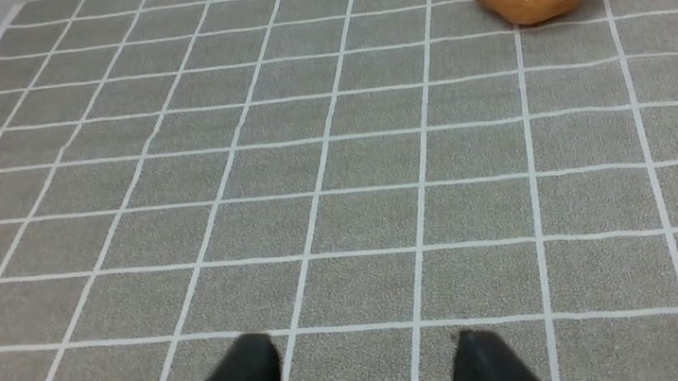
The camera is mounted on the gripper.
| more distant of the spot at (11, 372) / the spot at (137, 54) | the spot at (137, 54) |
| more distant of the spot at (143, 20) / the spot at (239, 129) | the spot at (143, 20) |
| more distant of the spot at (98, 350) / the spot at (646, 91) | the spot at (646, 91) |
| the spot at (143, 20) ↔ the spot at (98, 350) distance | 250 mm |
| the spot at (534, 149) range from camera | 364 mm |
